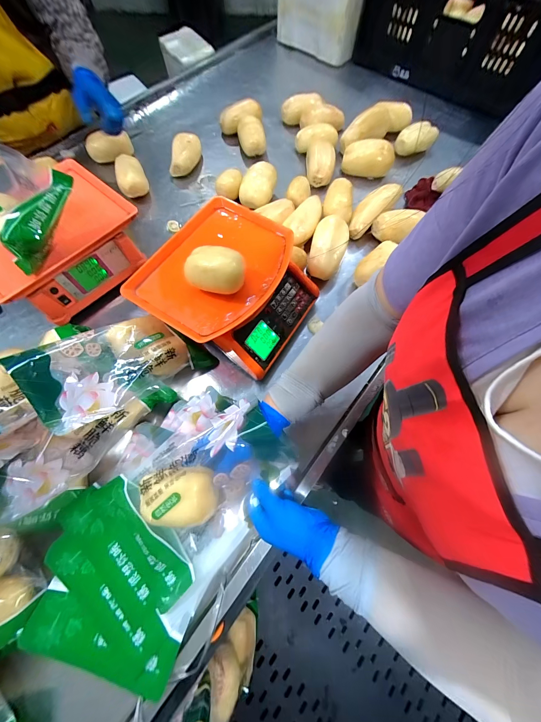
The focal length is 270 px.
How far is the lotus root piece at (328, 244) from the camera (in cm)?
60.5
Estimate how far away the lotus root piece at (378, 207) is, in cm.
66.3
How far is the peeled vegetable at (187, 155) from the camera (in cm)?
74.6
